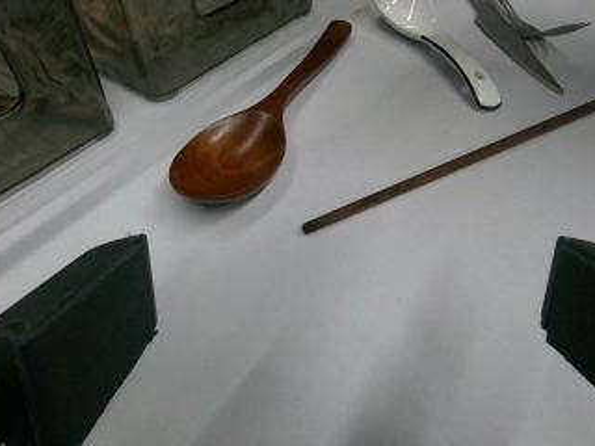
the point at column 359, row 222 depth (from camera) (cm) = 16.9
depth of the point at column 283, row 121 (cm) = 19.7
front-most of the single brown chopstick at column 476, row 155, the point at column 501, row 350 = point at column 501, row 350
the wooden spoon at column 235, row 158 range from camera (cm) = 17.7
farthest of the point at column 584, row 327 and the point at column 497, row 110 = point at column 497, row 110
the point at column 545, row 216 distance from viewpoint (cm) = 17.5
